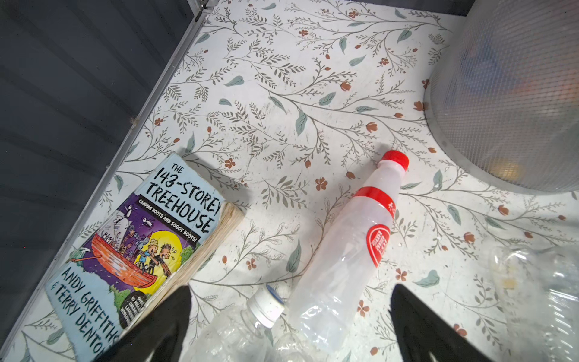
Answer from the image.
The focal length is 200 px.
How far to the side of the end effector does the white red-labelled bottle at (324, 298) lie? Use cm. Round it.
The lateral move that lines the hand up with the white red-labelled bottle at (324, 298) is 3 centimetres right.
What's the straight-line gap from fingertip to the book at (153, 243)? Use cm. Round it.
Measured from the fingertips, the book is 20 centimetres away.
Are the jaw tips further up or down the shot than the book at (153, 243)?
In the shot, the jaw tips appear further down.
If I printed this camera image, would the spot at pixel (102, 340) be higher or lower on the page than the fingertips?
The spot at pixel (102, 340) is lower in the camera image.
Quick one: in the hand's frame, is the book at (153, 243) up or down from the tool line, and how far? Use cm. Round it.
The gripper's vertical error to the book at (153, 243), expressed in its own frame, is 7 centimetres down.
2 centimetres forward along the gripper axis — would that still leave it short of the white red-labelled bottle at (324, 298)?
yes
